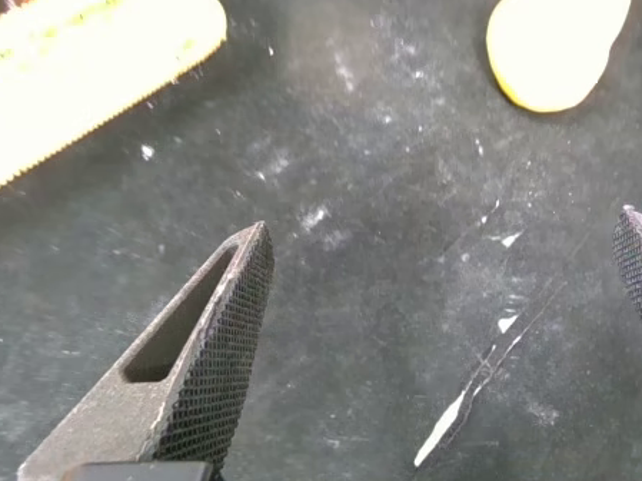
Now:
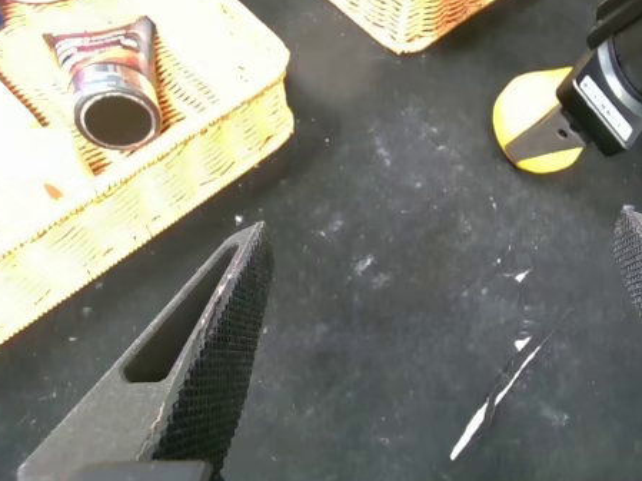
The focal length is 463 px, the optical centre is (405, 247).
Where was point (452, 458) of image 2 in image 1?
[416, 465]
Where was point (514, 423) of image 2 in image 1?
[493, 421]
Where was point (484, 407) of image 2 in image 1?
[458, 401]
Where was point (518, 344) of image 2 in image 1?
[502, 324]
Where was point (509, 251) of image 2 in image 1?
[497, 208]
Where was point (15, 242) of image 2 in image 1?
out of view
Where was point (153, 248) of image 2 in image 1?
[25, 187]
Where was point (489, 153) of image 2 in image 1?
[478, 84]
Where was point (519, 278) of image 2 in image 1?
[508, 242]
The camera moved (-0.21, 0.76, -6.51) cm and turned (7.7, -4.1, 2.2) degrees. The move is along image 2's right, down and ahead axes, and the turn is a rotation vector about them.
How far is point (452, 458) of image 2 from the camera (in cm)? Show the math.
Match in image 1: (416, 465)
Lens distortion: small
With the camera's turn undone = (416, 465) rotated by (-7.7, 4.1, -2.2) degrees = (462, 547)
Parallax in y = 547 - 458 = 89 px
Pixels from centre = 547 - 247 = 300 px
Depth = (focal length × move down - pixels from centre × move ahead) / parallax = (463 × 0.76 - 300 × (-6.51)) / 89 = (351.88 - (-1953)) / 89 = 2304.88 / 89 = 25.9 cm
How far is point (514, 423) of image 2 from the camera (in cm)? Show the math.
Match in image 1: (493, 421)
Lens distortion: small
With the camera's turn undone = (493, 421) rotated by (-7.7, 4.1, -2.2) degrees = (543, 496)
Parallax in y = 496 - 423 = 73 px
Pixels from centre = 496 - 247 = 249 px
Depth = (focal length × move down - pixels from centre × move ahead) / parallax = (463 × 0.76 - 249 × (-6.51)) / 73 = (351.88 - (-1620.99)) / 73 = 1972.87 / 73 = 27.0 cm
